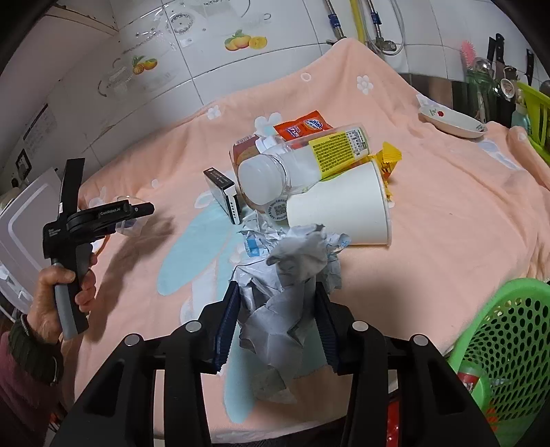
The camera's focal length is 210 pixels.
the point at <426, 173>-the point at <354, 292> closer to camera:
The point at <354, 292>
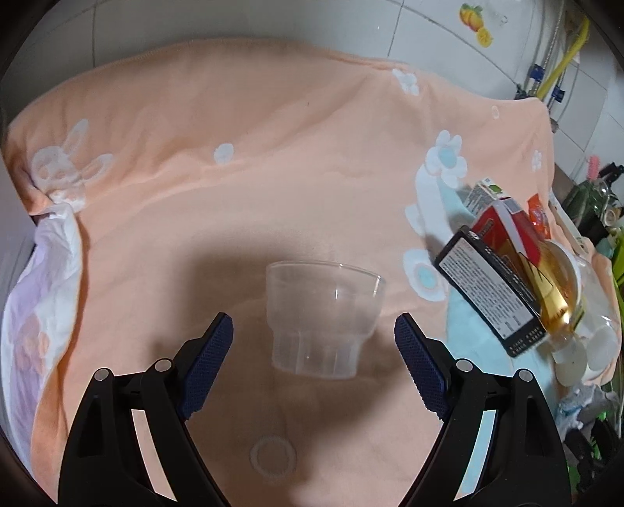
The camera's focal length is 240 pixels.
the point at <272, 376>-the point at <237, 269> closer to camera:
The point at <272, 376>
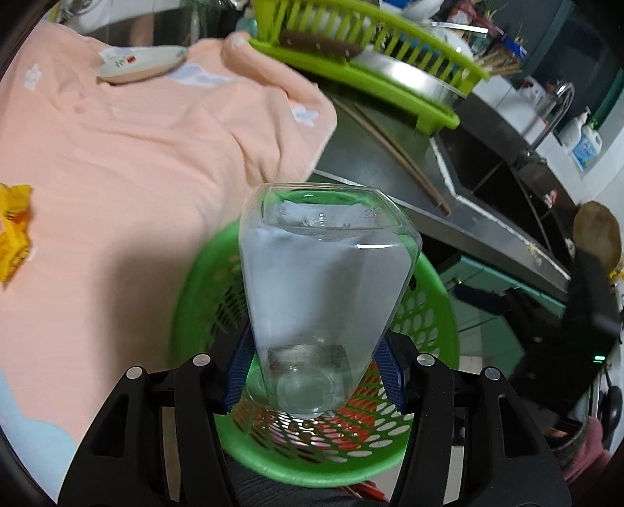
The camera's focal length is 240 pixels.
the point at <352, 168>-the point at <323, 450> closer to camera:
The point at <323, 450>
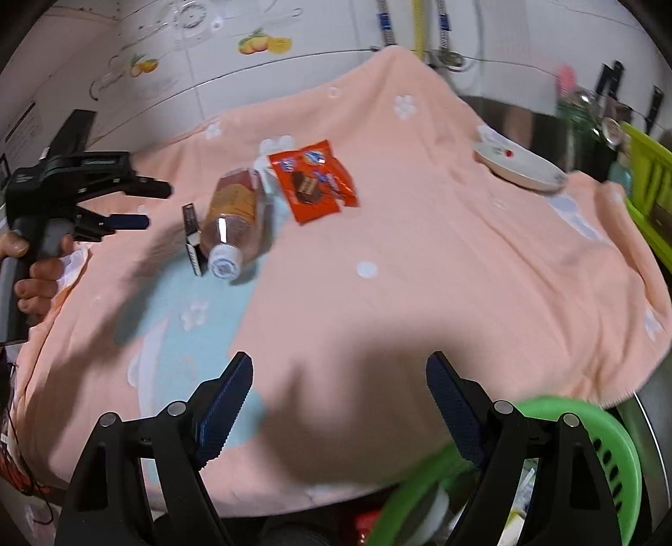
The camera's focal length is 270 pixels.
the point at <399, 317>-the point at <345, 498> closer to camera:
The point at <345, 498>
